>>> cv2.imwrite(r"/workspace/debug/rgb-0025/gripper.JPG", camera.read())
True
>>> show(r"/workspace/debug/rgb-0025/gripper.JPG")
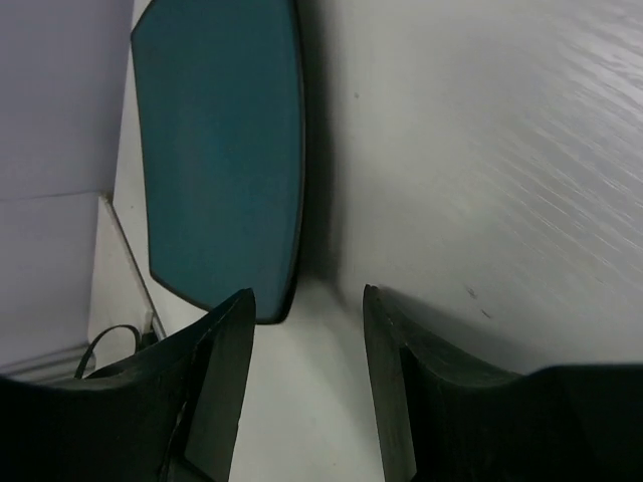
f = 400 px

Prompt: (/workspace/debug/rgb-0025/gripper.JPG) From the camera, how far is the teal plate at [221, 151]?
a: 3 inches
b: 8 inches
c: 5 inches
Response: b

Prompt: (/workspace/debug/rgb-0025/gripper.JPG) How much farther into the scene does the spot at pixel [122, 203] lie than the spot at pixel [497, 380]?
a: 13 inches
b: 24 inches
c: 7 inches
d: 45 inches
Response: a

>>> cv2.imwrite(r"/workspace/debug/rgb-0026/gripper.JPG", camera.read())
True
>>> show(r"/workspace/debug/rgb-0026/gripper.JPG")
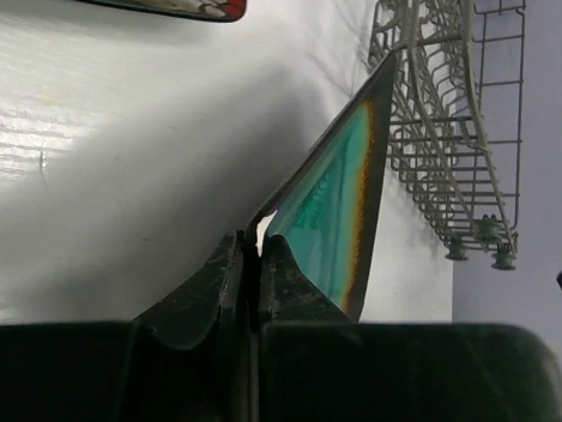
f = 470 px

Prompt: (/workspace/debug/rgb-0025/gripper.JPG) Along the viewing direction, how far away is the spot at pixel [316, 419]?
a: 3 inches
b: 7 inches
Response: b

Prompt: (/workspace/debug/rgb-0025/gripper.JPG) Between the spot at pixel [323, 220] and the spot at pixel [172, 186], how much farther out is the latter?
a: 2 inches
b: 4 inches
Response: b

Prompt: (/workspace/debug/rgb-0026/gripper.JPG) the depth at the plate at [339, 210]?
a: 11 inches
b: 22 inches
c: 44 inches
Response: a

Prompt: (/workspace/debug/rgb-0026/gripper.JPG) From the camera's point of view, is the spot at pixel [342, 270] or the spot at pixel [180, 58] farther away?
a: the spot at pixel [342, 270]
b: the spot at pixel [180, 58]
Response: a

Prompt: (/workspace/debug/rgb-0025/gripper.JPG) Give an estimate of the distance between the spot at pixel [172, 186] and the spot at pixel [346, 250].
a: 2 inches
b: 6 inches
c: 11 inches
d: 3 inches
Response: b

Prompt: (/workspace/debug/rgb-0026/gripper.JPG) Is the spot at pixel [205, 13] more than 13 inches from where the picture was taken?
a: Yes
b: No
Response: b

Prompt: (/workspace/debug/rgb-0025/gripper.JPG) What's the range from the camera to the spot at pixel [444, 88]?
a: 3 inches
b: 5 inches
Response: b

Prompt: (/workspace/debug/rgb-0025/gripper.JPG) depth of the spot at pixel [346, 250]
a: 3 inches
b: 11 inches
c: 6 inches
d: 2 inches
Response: c

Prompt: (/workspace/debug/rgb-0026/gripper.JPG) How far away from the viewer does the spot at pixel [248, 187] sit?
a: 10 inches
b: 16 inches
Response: a

